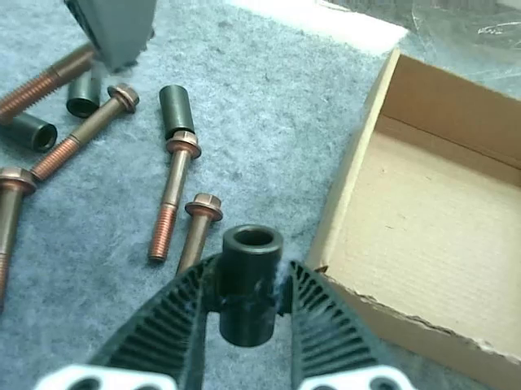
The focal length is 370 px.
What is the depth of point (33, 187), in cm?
18.8
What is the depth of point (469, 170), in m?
0.248
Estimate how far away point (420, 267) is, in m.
0.207
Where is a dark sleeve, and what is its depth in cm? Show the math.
Location: (251, 279)
Endpoints: (236, 345), (248, 224)
Size in pixels = √((248 − 236)² + (345 − 224)²) = 122 px
Real size ≈ 3.8 cm
Depth = focal length × real size / size in pixels = 370 × 3.8 / 122 = 11.5 cm
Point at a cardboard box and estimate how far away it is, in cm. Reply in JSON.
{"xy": [457, 227], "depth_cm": 22.4}
